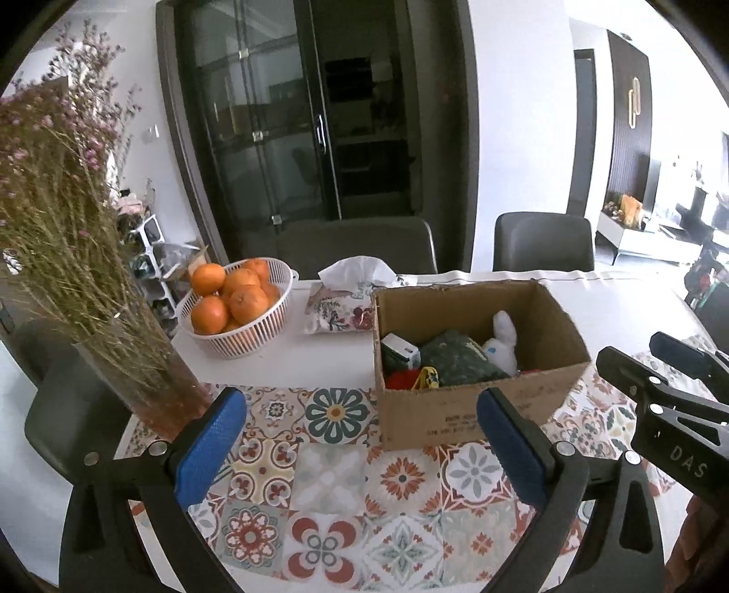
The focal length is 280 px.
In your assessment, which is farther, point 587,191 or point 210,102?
point 587,191

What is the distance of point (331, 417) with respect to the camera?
0.382 metres

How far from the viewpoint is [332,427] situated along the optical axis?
37.0 cm

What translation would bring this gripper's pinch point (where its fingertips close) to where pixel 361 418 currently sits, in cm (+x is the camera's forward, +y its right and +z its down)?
(24.6, 0.0, 11.7)

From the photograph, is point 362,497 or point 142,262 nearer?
point 362,497

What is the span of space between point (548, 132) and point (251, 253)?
1882 millimetres

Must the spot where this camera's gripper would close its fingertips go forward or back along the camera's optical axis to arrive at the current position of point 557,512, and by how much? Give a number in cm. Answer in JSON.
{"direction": "back", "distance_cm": 8.9}

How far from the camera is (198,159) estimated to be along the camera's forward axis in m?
1.236

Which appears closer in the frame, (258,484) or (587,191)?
(258,484)

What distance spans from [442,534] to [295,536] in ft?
0.572

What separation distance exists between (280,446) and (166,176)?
5.378ft

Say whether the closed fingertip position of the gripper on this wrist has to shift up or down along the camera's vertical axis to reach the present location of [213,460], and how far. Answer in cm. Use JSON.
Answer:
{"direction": "down", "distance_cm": 1.7}

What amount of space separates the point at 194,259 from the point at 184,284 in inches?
6.29

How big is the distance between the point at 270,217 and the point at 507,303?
1.484m

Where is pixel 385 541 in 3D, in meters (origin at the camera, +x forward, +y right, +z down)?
(0.241, 0.028, 0.265)

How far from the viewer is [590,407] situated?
315 mm

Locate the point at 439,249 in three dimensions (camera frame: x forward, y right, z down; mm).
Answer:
(1763, 513, -400)

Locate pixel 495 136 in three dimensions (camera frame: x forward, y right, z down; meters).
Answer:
(1.047, 0.645, -0.839)

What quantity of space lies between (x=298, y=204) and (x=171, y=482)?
158.4cm

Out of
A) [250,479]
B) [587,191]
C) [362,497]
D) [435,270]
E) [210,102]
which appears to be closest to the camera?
[362,497]

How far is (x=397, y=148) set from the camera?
138.2cm

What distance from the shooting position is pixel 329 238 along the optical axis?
2.060 feet

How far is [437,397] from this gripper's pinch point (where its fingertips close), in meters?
0.139

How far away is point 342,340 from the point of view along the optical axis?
19.58 inches

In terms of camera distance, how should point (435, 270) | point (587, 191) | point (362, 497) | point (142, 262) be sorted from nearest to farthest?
point (362, 497) → point (435, 270) → point (142, 262) → point (587, 191)

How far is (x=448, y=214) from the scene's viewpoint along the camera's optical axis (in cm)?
158.8

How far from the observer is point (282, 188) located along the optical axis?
140.8 cm
